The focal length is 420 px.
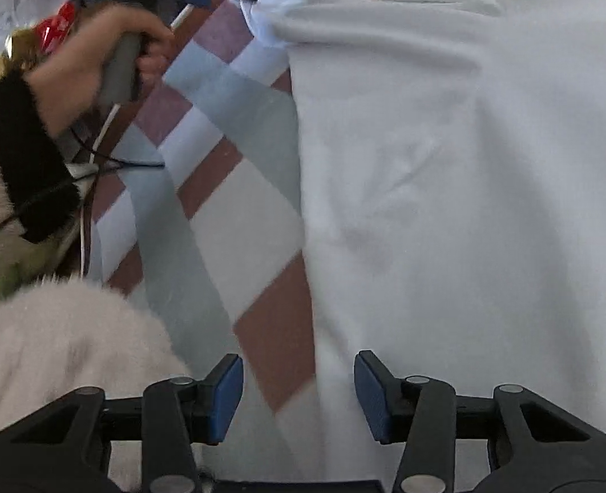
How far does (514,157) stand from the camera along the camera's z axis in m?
0.17

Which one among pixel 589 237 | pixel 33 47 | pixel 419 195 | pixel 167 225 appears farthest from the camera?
pixel 33 47

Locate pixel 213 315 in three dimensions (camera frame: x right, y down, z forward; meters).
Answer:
(-0.056, 0.043, 0.260)

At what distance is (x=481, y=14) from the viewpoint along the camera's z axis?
230mm

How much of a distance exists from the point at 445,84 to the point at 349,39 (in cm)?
10.8

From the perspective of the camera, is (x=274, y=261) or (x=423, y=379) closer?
(x=423, y=379)

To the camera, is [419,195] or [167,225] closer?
[419,195]

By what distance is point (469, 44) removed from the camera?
21.9cm

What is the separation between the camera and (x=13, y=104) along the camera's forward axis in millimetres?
218

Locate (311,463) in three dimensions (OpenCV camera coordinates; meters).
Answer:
(0.004, 0.093, 0.166)

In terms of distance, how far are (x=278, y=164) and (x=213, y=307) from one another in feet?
0.36

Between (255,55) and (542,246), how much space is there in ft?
1.36

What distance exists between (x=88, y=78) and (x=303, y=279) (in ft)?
0.67

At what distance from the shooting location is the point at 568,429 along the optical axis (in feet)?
0.23

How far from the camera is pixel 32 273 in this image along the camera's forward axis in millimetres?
522

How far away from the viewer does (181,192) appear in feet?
1.26

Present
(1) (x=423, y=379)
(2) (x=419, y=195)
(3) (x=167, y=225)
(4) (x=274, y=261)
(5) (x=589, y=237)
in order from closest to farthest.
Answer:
(1) (x=423, y=379), (5) (x=589, y=237), (2) (x=419, y=195), (4) (x=274, y=261), (3) (x=167, y=225)

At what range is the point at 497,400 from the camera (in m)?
0.09

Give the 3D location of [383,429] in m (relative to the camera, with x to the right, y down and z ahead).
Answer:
(0.020, 0.044, 0.096)

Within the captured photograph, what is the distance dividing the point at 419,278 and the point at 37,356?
16.1 centimetres

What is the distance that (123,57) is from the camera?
27.0cm

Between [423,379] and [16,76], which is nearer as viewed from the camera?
[423,379]

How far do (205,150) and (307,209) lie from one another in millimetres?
209
